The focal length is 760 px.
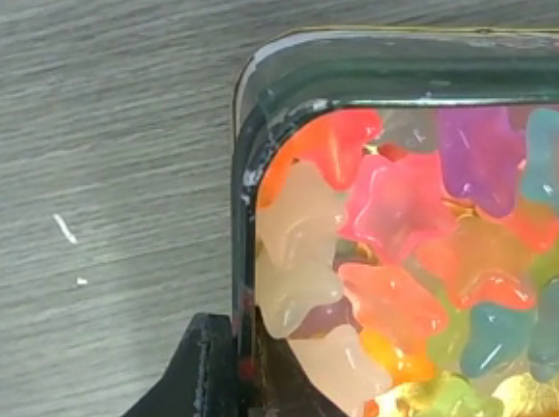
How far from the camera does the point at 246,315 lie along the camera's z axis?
13.2 cm

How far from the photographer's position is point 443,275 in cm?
14.9

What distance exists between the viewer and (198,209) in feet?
0.783

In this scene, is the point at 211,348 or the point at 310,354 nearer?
the point at 211,348

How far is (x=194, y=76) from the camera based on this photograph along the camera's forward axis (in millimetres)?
231

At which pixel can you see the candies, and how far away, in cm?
(546,259), 15.1 cm

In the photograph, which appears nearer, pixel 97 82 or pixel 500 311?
pixel 500 311

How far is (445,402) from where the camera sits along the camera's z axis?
0.508 ft

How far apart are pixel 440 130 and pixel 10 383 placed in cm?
17.0

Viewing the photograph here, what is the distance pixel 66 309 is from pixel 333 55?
14.5cm

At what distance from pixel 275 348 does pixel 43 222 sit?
0.134 meters

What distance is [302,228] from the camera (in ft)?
0.468

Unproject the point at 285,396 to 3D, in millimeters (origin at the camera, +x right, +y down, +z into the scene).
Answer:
(1, 25, 100)

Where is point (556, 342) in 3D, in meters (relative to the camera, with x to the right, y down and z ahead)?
(0.056, 0.028, 0.155)

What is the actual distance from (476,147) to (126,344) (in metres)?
0.144

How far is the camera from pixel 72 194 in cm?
23.3

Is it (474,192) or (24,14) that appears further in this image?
(24,14)

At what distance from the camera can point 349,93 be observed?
131 millimetres
